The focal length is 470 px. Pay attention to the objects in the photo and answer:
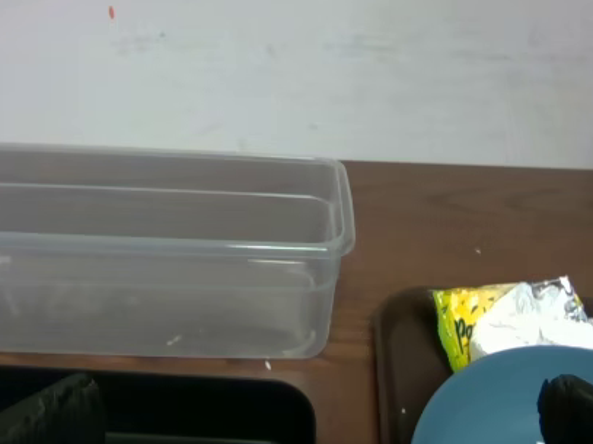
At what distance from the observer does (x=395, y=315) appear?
0.361 m

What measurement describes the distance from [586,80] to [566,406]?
61.3 centimetres

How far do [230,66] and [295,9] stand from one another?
3.87 inches

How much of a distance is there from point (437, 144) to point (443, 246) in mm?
208

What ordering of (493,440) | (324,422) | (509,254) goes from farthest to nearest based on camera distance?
(509,254)
(324,422)
(493,440)

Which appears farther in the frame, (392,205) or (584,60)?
(584,60)

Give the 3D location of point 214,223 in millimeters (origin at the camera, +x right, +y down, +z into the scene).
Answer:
(-67, 1, 395)

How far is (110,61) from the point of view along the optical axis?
22.28 inches

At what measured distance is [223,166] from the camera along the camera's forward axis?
1.223 ft

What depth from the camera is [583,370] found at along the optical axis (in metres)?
0.258

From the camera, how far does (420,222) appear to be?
49.3cm

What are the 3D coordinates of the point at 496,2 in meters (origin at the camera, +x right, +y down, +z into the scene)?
(0.227, -0.250, 0.529)

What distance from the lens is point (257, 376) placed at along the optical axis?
31.0cm

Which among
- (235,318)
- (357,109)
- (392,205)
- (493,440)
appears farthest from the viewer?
(357,109)

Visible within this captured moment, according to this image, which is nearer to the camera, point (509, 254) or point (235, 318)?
point (235, 318)

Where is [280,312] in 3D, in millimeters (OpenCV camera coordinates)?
(-10, 57, 297)

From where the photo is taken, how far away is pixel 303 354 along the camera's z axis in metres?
0.320

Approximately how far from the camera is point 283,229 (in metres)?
0.393

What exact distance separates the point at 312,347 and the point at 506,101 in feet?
1.432

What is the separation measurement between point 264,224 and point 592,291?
28.8cm

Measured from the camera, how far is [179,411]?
25.9 centimetres

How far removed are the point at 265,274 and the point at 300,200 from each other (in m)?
0.115

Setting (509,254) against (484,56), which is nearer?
(509,254)
